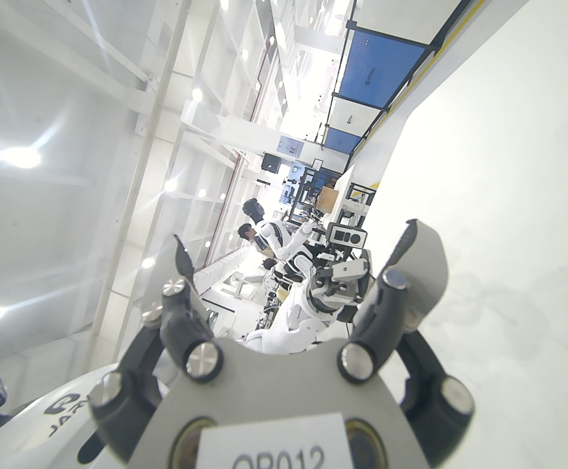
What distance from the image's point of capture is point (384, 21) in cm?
217.9

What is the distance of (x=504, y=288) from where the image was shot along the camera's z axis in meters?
0.188

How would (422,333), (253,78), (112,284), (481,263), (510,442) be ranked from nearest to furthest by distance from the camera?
(510,442)
(481,263)
(422,333)
(112,284)
(253,78)

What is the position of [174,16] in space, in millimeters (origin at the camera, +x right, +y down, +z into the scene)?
(-1661, -3044, 2895)

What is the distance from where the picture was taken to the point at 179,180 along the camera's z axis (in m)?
3.738

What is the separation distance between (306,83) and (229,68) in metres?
1.955

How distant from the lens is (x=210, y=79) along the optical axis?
3.563 meters

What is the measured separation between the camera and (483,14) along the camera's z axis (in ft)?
5.064

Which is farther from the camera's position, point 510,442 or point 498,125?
point 498,125

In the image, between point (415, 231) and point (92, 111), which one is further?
point (92, 111)

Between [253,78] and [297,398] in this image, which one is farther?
[253,78]

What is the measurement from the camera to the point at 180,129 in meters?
3.065

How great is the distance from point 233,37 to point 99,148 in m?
3.040

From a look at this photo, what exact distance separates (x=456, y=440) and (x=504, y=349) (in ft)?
0.616

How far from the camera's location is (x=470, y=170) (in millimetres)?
289

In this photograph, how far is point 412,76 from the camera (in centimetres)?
266.3

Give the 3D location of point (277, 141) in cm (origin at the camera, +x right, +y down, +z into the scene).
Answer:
(-19.0, -163.2, 398.2)

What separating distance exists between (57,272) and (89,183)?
49.90 inches

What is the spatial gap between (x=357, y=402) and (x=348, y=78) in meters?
4.053

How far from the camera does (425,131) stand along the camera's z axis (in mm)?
475

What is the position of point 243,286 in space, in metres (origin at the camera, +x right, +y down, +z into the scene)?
(-1.155, 1.663, 5.328)

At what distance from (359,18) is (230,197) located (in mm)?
4165

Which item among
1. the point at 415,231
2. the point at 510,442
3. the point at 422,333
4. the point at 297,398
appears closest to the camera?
the point at 297,398
